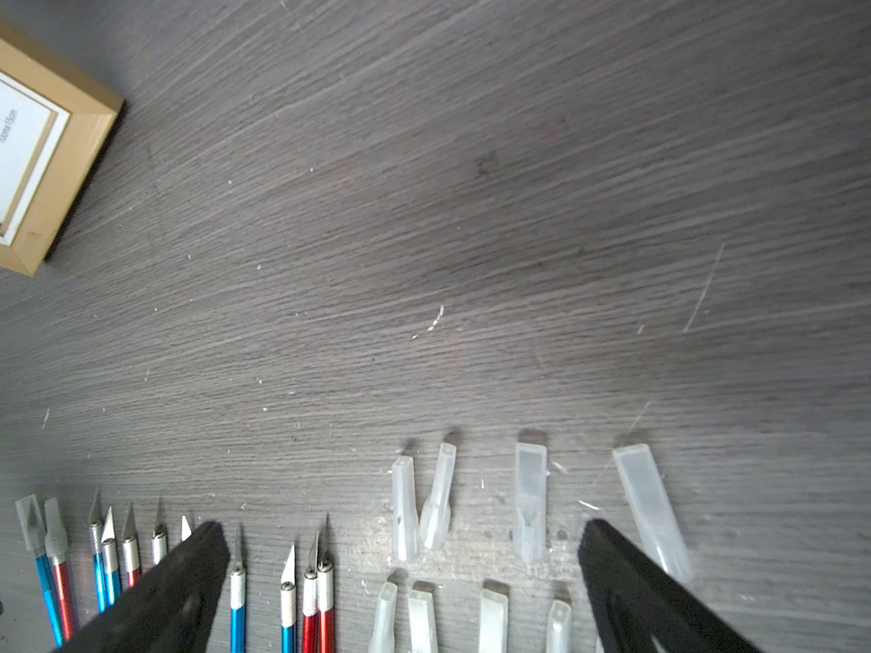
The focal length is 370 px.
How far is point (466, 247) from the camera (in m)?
0.152
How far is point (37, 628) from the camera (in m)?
0.334
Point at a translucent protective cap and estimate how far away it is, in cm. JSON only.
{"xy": [434, 522], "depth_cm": 16.5}
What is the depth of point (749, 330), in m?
0.117
